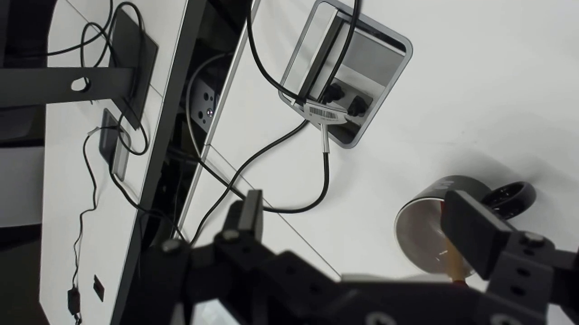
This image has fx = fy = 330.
<question>Which is the far one, the surface at (224, 244) or the surface at (550, 43)?
Options: the surface at (224, 244) | the surface at (550, 43)</question>
<answer>the surface at (550, 43)</answer>
<question>What's the depth to the surface at (96, 202)?
Options: 45.5 in | 24.3 in</question>
<answer>45.5 in</answer>
<question>Estimate the distance between the camera and the surface at (108, 242).
Options: 45.6 in | 69.1 in</question>
<answer>45.6 in</answer>
<question>Camera-to-surface at (557, 66) range?
Options: 26.8 in | 12.4 in</question>
<answer>12.4 in</answer>
<question>Estimate the camera's range to the surface at (45, 304).
Options: 77.3 in | 36.2 in | 17.0 in</question>
<answer>77.3 in</answer>
<question>Give me the range from the camera to the surface at (339, 199).
Options: 39.9 in | 19.8 in</question>
<answer>19.8 in</answer>
